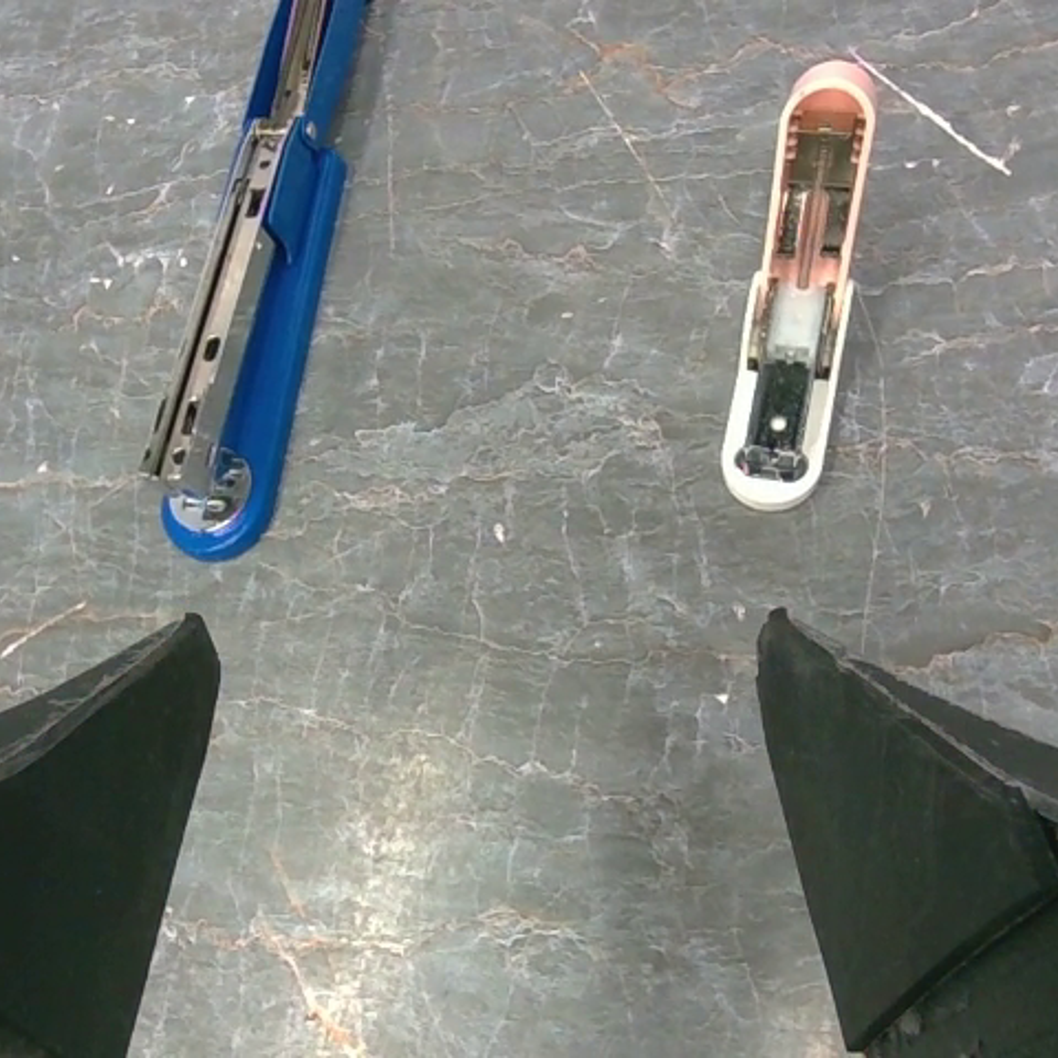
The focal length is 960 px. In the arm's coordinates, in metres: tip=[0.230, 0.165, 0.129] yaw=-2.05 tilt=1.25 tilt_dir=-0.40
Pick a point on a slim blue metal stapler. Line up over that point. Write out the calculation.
Slim blue metal stapler: pixel (214, 452)
Going straight down, the gripper lands at: (593, 744)
Offset right in the picture ≈ -0.111 m
Offset up in the picture ≈ 0.088 m
Picture right, in the arm's axes = (cos(yaw), sin(yaw)) = (cos(-2.05), sin(-2.05)) = (-0.461, -0.887)
Picture up, in the arm's axes = (-sin(yaw), cos(yaw)) = (0.887, -0.461)
Move = offset right × picture right + offset up × picture up = -0.111 × (-0.461, -0.887) + 0.088 × (0.887, -0.461) = (0.129, 0.058) m
Target = tip + move = (0.230, 0.165) + (0.129, 0.058) = (0.359, 0.223) m
Length of the move = √(0.129² + 0.058²) = 0.141 m
Lined up already (within 0.02 m)? 0.141 ≥ 0.02, so no
